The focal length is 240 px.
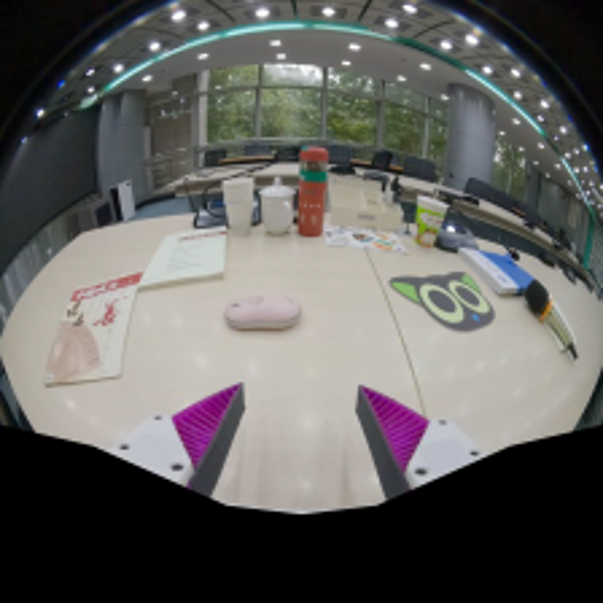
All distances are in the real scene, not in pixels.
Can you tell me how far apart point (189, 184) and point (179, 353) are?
1.737 m

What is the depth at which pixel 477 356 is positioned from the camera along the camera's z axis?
10.98 inches

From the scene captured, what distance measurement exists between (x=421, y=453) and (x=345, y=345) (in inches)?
8.99

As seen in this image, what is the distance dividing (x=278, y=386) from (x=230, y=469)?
0.110m

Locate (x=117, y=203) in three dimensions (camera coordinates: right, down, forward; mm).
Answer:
(-3197, -1686, 2814)

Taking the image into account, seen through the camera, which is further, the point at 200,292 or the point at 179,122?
the point at 179,122

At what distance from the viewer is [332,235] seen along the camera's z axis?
58.6cm

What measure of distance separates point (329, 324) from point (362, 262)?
207 mm

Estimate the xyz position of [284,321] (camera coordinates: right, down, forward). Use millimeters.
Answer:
(-24, 28, 311)

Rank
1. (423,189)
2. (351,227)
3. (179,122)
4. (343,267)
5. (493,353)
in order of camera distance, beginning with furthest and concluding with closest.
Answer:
(179,122)
(423,189)
(351,227)
(343,267)
(493,353)

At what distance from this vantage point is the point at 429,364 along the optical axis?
0.273m

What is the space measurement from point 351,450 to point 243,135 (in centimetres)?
555.5

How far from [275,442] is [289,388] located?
65 millimetres

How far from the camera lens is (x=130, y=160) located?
3127 mm

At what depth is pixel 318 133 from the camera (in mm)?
4227

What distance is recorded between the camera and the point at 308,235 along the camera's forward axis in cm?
56.8

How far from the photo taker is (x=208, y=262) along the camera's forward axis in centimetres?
43.5

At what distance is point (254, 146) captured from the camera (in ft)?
11.817

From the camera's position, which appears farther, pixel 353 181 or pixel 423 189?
pixel 423 189

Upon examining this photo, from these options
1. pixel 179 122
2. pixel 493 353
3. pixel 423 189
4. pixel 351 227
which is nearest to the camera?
pixel 493 353

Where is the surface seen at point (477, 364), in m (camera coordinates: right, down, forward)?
(0.261, 0.095, 0.266)

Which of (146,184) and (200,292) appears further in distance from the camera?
(146,184)

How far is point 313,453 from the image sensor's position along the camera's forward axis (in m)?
0.189
